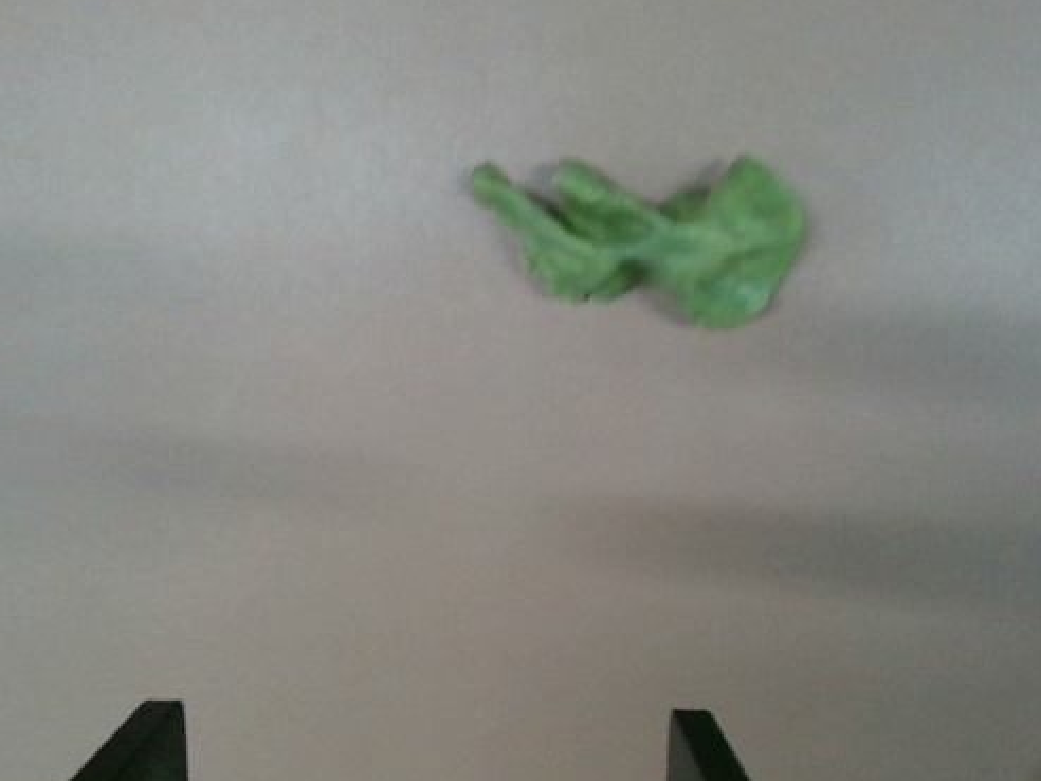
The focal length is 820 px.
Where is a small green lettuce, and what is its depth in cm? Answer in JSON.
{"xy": [716, 248], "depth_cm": 31.8}
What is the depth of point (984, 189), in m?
0.327
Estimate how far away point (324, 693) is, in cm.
42.3
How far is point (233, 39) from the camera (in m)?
0.355
